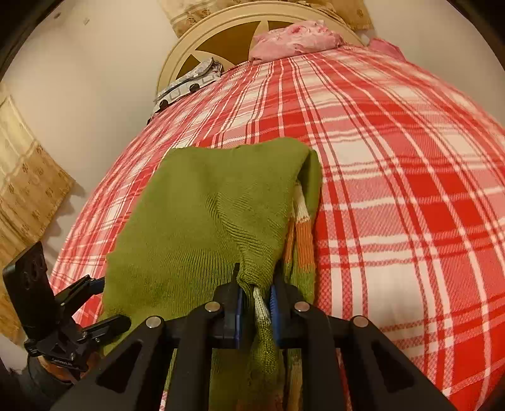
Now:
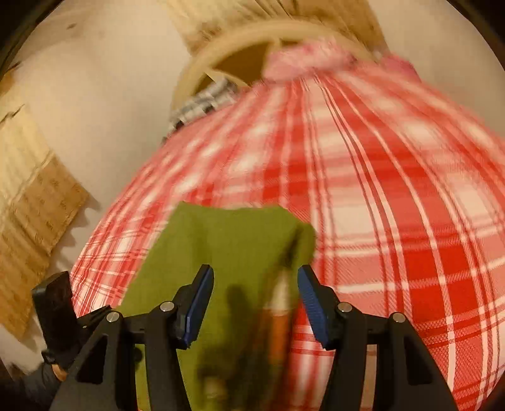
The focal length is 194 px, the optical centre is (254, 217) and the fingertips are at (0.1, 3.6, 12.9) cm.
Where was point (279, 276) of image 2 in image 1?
[296, 191]
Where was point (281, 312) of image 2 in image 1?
[305, 218]
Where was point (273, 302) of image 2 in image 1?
[296, 211]
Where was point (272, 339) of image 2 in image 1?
[301, 247]
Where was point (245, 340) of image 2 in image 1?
[276, 253]
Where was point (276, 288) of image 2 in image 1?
[296, 200]
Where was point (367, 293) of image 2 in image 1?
[380, 206]
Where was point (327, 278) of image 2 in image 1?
[337, 197]
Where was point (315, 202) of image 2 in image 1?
[315, 142]
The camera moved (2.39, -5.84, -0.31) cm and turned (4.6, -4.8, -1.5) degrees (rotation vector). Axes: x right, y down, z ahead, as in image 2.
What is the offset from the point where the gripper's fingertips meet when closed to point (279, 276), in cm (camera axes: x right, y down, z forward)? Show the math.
Match in image 1: (296, 191)
Lens distortion: small
With the camera's turn undone = (296, 191) rotated by (-4.6, 4.8, 1.5) degrees = (313, 208)
Parallax in y = 208 - 276 = -68 px
Pixels from centre = 208 - 217 = -9 px
Depth = (focal length * move down - pixels from centre * move ahead) / parallax = (194 * (-5.84) - (-9) * (-0.31)) / (-68) = (-1132.96 - 2.79) / (-68) = -1135.75 / (-68) = 16.7 cm
Right of the camera: about 2.2 cm
Down from the camera: about 5.2 cm
Offset = (right, down, depth) - fingertips = (2.2, 5.2, 16.7) - (0.1, 3.6, 12.9) = (2.1, 1.6, 3.8) cm
Between the fingers? no
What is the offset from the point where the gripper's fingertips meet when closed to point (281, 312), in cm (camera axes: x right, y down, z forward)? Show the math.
Match in image 1: (305, 218)
Lens distortion: too large to triangulate
Depth: about 14.4 cm
Right of the camera: about 2.2 cm
Down from the camera: about 7.8 cm
Offset = (right, down, depth) - fingertips = (2.2, 7.8, 14.4) - (0.1, 3.6, 12.9) = (2.1, 4.2, 1.5) cm
Between the fingers? no
